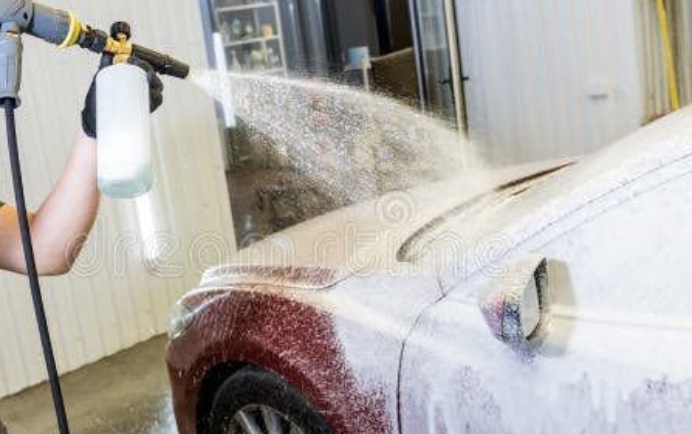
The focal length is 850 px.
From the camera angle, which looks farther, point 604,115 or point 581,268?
point 604,115

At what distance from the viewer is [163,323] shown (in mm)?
5518

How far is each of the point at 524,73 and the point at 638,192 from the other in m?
5.66

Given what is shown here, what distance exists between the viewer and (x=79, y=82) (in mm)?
5055

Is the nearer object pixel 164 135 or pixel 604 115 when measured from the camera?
pixel 164 135

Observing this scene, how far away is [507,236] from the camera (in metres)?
2.09

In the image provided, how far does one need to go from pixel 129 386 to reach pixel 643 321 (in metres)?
3.54

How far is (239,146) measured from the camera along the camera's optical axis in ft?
20.5

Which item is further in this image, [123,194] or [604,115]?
[604,115]

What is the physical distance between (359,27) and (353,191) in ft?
14.5

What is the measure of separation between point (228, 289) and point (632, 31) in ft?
16.0

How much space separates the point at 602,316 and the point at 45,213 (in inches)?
49.4

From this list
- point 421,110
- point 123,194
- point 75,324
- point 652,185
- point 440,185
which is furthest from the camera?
point 421,110

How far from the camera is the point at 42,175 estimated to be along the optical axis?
494 cm

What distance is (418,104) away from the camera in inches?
325

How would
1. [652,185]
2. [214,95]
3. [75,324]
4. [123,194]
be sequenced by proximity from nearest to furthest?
[123,194]
[652,185]
[75,324]
[214,95]

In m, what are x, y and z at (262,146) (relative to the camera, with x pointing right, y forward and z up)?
(-0.65, 6.51, 0.54)

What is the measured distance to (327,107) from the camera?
6621 mm

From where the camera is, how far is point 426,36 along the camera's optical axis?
785 cm

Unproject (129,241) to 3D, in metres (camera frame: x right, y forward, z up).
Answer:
(-1.43, 5.48, -0.16)

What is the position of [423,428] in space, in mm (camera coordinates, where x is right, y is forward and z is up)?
(195, 2147, -536)

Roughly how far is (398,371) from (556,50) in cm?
539

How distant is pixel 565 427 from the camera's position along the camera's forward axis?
1870 millimetres
